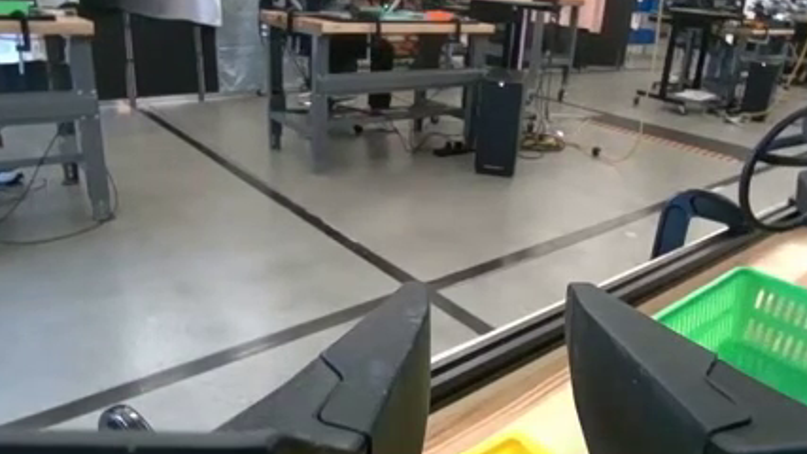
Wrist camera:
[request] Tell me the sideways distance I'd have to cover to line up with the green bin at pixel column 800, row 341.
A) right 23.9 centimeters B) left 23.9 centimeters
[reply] A
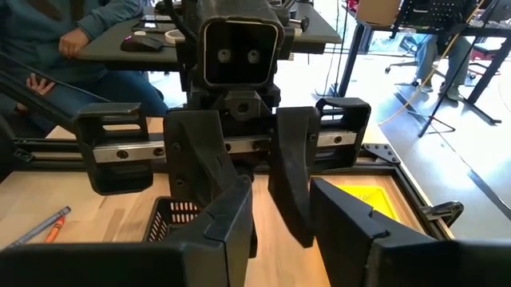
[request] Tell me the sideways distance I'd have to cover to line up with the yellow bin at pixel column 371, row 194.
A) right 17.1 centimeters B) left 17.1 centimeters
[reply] A
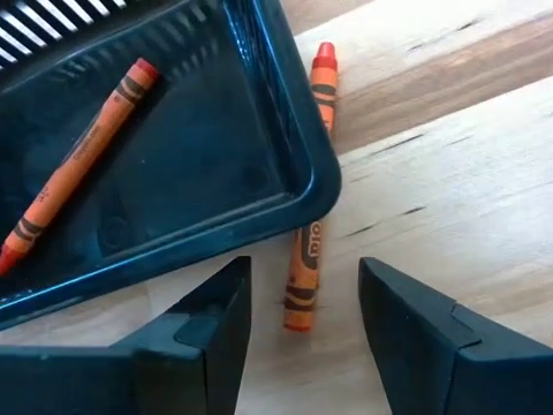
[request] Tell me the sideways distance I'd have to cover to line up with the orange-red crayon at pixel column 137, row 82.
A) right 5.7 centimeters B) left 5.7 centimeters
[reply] B
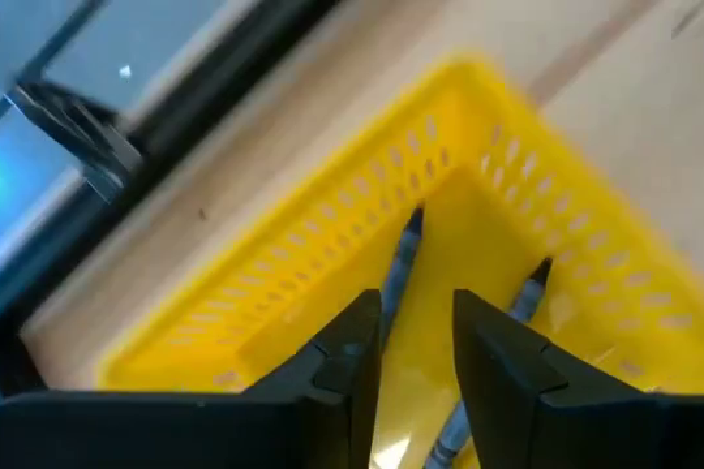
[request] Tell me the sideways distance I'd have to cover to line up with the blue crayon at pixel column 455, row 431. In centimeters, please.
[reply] Right 1.6 centimeters
